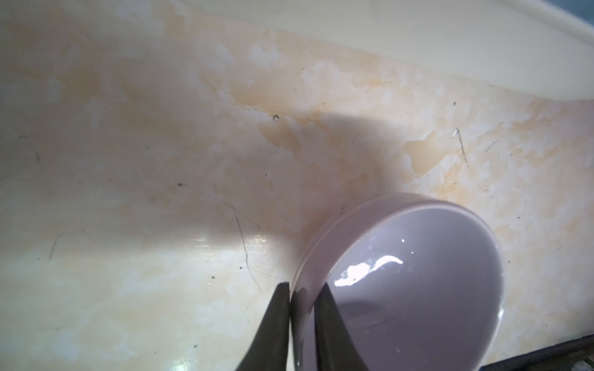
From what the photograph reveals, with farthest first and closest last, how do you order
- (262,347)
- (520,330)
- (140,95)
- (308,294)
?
(520,330)
(140,95)
(308,294)
(262,347)

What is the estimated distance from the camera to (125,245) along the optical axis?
0.116 m

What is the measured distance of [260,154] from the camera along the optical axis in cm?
12.7

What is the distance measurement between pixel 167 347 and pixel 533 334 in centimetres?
40.0

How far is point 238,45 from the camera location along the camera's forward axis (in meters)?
0.113

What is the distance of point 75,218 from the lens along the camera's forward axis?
0.108m

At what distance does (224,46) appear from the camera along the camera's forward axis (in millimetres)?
111

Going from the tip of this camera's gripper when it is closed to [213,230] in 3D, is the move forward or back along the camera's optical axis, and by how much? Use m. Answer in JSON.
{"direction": "forward", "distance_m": 0.033}

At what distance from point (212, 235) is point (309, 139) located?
0.083 m

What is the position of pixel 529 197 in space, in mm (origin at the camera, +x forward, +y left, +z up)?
(205, -228, -18)

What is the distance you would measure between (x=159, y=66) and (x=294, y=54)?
7.2 centimetres

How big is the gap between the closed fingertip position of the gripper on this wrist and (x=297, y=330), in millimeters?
14

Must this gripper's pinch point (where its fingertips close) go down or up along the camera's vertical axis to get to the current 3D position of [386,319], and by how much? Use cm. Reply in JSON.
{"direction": "down", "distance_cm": 4.2}

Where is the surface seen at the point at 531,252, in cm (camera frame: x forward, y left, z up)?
(22.3, -25.1, -7.4)

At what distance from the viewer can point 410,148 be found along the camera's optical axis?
0.155 m

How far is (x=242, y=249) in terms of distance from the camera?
135mm

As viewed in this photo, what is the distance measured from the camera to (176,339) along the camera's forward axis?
13.4 centimetres

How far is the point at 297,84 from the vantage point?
4.91 inches

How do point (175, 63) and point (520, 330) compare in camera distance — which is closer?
point (175, 63)

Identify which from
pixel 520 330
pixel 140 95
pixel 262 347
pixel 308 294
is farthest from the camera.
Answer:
pixel 520 330

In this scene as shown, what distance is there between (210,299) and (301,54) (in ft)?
0.507

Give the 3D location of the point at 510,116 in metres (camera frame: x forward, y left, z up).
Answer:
(0.177, -0.181, 0.049)

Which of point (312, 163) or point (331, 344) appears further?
point (312, 163)

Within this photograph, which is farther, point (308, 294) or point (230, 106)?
point (230, 106)

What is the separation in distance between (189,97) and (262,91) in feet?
0.128

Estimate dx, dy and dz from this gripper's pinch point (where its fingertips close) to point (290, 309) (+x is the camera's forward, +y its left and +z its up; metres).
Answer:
(-0.006, 0.003, -0.001)
